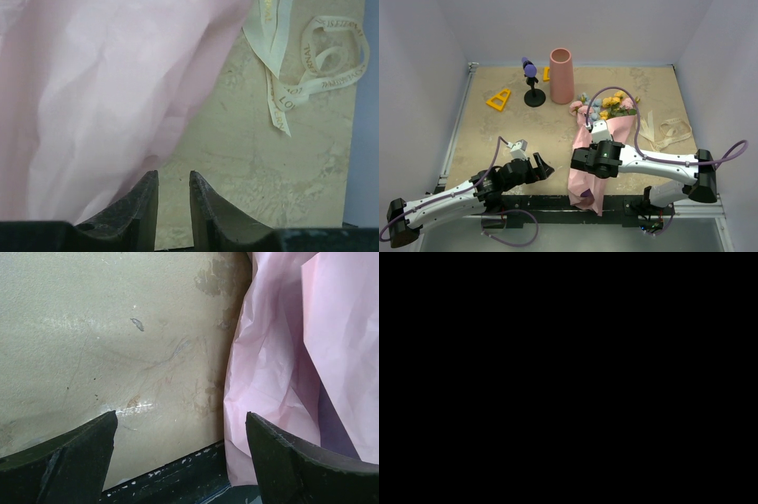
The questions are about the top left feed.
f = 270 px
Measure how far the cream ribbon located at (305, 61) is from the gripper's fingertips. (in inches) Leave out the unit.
14.6
